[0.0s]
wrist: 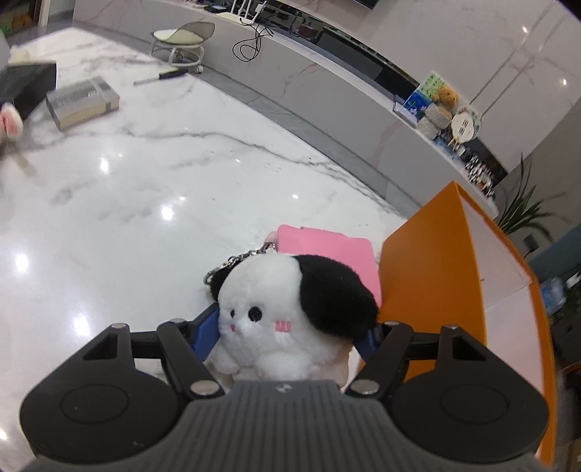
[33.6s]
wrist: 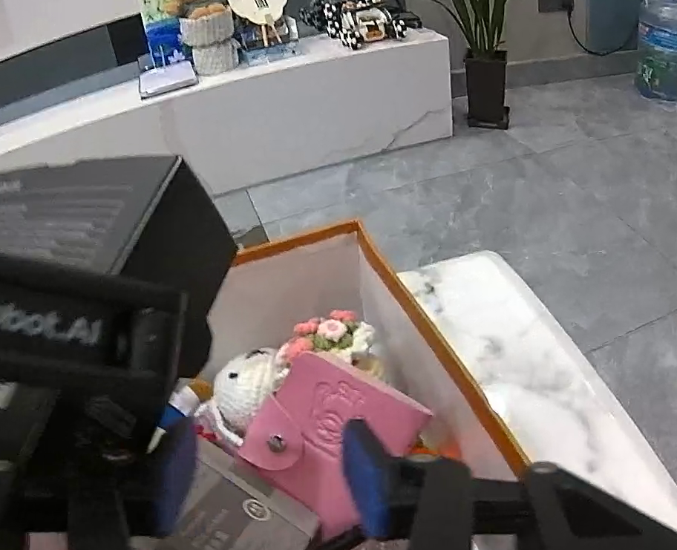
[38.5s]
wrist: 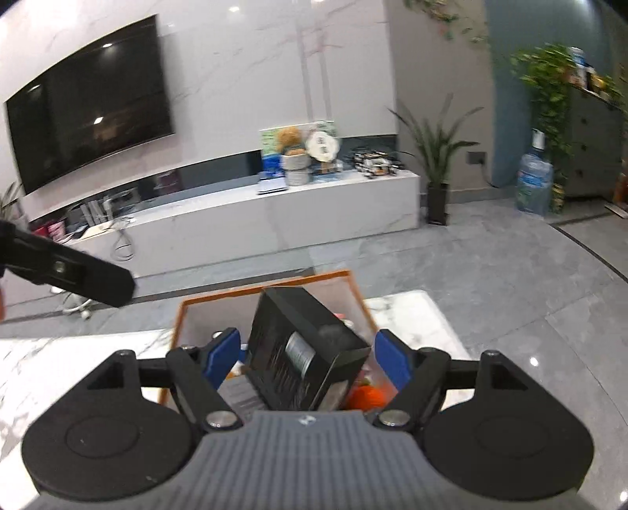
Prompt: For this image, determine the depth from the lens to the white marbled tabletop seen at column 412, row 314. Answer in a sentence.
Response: The white marbled tabletop seen at column 412, row 314 sits about 0.447 meters away.

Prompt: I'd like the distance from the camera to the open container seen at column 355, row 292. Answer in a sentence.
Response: The open container seen at column 355, row 292 sits about 0.339 meters away.

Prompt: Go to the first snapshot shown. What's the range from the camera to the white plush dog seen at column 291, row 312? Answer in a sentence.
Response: I'd estimate 0.108 meters.

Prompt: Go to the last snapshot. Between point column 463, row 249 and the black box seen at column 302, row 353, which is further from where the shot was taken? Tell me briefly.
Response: Point column 463, row 249, I'd say.

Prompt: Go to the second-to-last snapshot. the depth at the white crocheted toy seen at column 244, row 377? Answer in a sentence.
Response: I'd say 0.335 meters.

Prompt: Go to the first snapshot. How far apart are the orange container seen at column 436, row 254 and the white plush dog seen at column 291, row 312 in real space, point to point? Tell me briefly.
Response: About 0.157 meters, straight-line.

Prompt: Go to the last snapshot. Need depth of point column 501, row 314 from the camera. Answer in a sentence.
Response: Point column 501, row 314 sits about 0.937 meters away.

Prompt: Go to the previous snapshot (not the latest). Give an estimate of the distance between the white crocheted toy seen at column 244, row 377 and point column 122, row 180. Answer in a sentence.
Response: That's roughly 0.204 meters.

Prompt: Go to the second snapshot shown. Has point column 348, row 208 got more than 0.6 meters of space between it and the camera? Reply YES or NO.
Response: YES

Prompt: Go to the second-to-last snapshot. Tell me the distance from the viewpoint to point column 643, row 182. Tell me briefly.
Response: About 1.346 meters.

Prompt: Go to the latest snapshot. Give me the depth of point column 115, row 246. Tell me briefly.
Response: 1.363 meters from the camera.

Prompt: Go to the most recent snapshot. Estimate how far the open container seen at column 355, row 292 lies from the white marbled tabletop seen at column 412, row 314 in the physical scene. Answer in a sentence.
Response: It comes to 0.162 meters.

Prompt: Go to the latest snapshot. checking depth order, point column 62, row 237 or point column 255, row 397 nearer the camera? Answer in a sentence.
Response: Point column 255, row 397 is closest.

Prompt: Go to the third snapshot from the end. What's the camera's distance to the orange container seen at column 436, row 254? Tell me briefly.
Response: Roughly 0.203 meters.

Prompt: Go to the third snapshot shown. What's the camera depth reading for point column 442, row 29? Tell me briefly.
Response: Roughly 1.229 meters from the viewpoint.

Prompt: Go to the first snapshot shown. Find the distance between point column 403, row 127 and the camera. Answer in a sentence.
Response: I'd estimate 1.147 meters.

